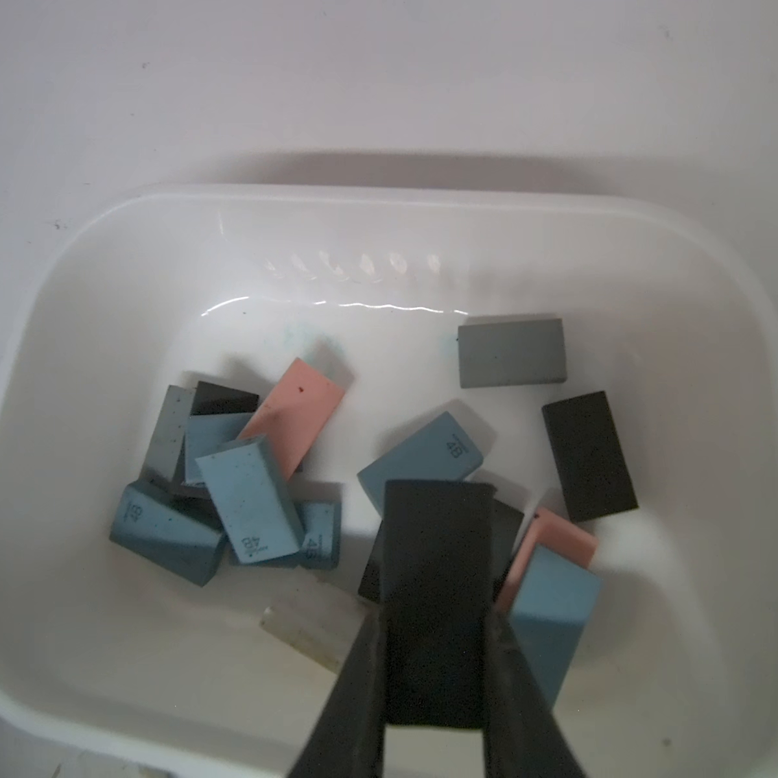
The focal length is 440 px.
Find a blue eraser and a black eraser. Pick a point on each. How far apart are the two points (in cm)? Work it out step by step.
Blue eraser: at (555, 598), depth ≈ 15.7 cm
Black eraser: at (590, 463), depth ≈ 17.5 cm
Gap across the image ≈ 4.6 cm
Depth gap = 17.5 - 15.7 = 1.8 cm
Distance = √(gap across the image² + depth gap²) = √(4.6² + 1.8²) = 4.9 cm
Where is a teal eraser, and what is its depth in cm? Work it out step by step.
Location: (171, 530)
Opposite edges: (119, 502), (221, 553)
Size in the image = √((221 - 119)² + (553 - 502)²) = 114 px
Actual size ≈ 4.8 cm
Depth = focal length · actual size / size in the image = 440 · 4.8 / 114 = 18.5 cm
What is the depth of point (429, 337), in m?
0.201
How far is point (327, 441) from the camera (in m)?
0.197
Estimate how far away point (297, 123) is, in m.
0.239
